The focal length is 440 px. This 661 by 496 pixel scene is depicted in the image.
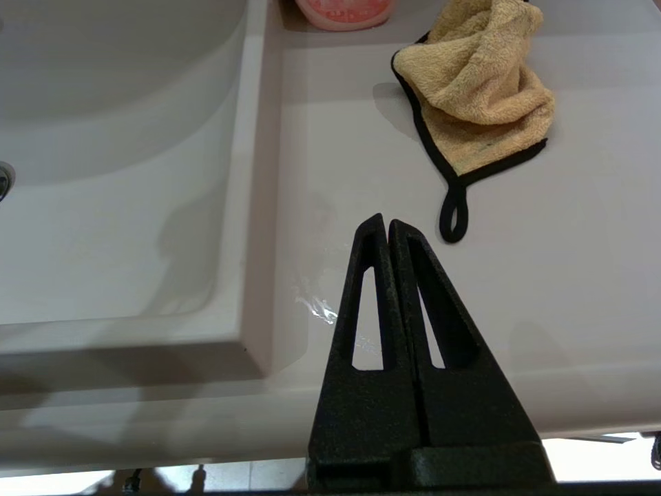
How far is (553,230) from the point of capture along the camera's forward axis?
0.288 m

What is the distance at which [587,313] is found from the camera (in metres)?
0.259

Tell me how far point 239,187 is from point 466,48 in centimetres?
17.2

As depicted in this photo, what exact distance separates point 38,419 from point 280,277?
0.162 m

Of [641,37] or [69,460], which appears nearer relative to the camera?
[69,460]

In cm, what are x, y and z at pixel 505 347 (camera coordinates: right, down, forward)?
(10.3, 5.9, 25.4)

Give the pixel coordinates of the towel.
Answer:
(476, 96)

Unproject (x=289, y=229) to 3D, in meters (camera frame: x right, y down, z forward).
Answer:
(-0.027, -0.013, 0.306)

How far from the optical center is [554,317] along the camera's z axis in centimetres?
26.0

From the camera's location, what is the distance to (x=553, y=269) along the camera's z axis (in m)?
0.275

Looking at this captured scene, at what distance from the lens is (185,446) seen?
0.837 ft

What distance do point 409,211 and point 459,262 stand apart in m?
0.050

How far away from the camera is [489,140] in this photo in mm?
311

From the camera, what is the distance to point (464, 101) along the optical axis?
0.294m

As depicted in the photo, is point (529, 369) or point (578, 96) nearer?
point (529, 369)

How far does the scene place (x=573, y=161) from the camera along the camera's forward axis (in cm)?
31.3

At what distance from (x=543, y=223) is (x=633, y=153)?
99mm
